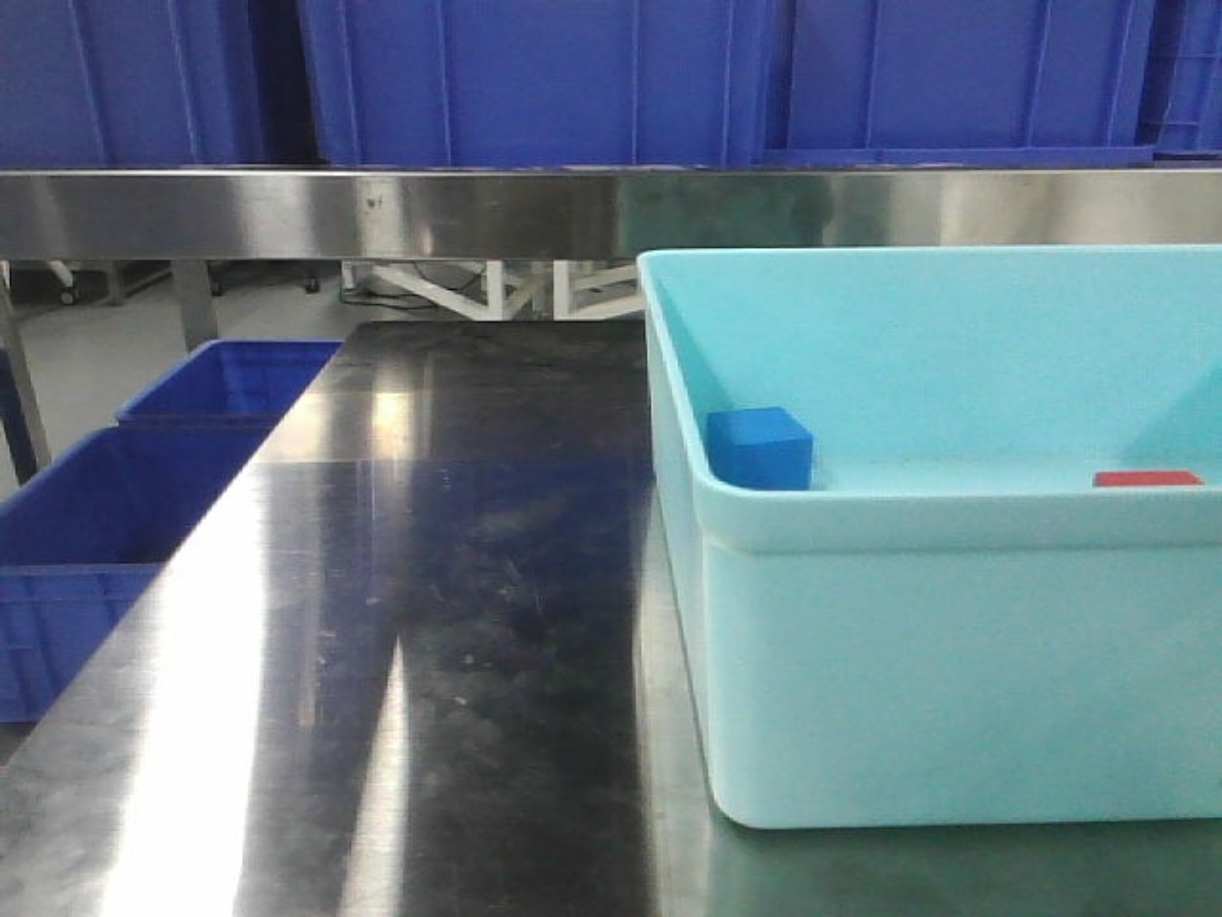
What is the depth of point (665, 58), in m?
0.675
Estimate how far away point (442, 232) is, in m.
0.638
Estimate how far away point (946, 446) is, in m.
0.444
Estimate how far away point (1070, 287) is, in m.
0.420
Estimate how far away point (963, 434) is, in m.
0.443
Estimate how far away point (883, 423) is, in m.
0.437
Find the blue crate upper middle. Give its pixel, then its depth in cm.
(392, 85), 68.1 cm
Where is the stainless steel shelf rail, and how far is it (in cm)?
(258, 214), 63.3 cm
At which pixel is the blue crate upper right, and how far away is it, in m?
(844, 83), 0.783 m
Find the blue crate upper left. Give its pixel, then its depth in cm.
(84, 83), 65.7 cm
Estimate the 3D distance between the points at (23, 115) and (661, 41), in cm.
45.7
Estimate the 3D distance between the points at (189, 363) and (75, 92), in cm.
76.3
